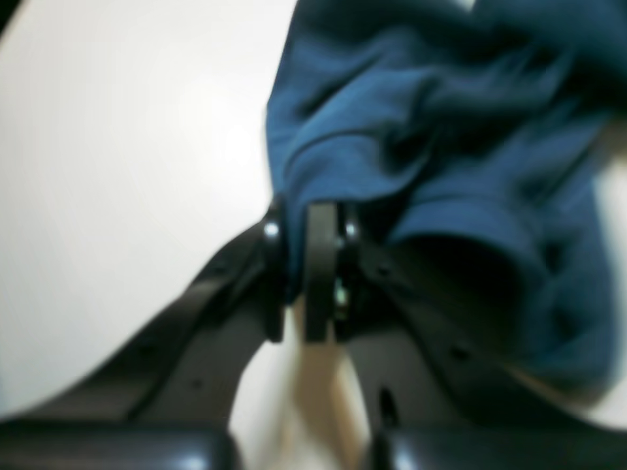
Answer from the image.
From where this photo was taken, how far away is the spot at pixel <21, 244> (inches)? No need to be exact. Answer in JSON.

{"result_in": 8}

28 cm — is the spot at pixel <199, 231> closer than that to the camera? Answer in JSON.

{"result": true}

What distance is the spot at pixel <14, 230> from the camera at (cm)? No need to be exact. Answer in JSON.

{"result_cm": 21}

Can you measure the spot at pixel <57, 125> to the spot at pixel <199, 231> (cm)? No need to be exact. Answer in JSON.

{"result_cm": 15}

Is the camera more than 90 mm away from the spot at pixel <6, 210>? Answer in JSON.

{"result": true}

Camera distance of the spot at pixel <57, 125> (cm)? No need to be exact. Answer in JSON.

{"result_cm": 24}

